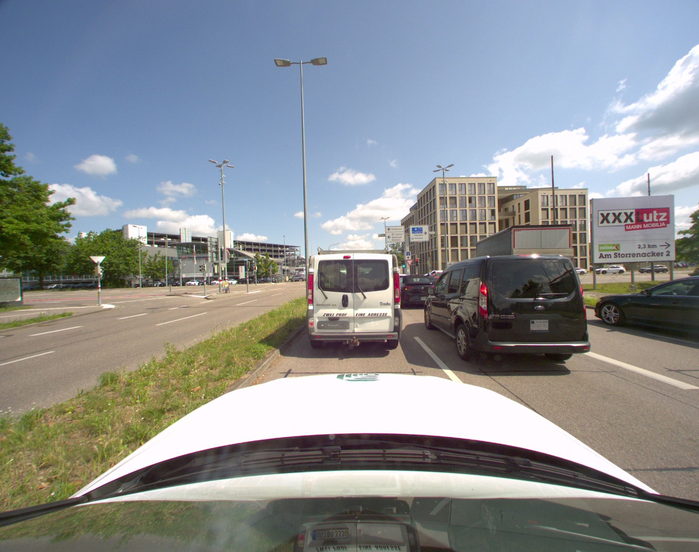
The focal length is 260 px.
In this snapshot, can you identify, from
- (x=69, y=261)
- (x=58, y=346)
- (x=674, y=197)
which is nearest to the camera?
(x=58, y=346)

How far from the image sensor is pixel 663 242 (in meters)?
17.0

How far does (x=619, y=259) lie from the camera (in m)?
17.1

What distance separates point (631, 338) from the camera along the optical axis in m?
5.95

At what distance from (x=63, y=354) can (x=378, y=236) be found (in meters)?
25.3

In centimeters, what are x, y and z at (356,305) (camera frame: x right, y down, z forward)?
(4, 59, 499)

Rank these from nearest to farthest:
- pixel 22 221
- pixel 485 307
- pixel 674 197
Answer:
pixel 485 307, pixel 674 197, pixel 22 221

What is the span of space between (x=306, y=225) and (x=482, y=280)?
410 inches

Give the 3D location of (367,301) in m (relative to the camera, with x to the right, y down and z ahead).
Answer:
(0.25, 0.51, 5.00)

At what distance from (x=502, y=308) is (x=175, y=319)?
1142 cm

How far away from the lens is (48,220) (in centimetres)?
2008

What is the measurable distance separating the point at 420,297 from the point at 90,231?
235ft

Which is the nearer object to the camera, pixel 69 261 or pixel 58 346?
pixel 58 346

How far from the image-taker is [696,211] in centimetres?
2293

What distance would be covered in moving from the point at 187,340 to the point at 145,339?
4.53 feet

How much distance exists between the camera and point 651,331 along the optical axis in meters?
6.68

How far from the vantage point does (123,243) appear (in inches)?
2197

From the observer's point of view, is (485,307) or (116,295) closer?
(485,307)

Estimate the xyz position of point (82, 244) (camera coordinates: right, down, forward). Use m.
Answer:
(-51.25, -5.60, 49.37)

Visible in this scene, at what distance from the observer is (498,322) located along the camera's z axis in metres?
4.02

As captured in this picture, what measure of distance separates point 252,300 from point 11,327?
32.9ft

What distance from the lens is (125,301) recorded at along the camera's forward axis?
26064 millimetres

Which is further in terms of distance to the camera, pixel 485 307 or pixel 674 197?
pixel 674 197
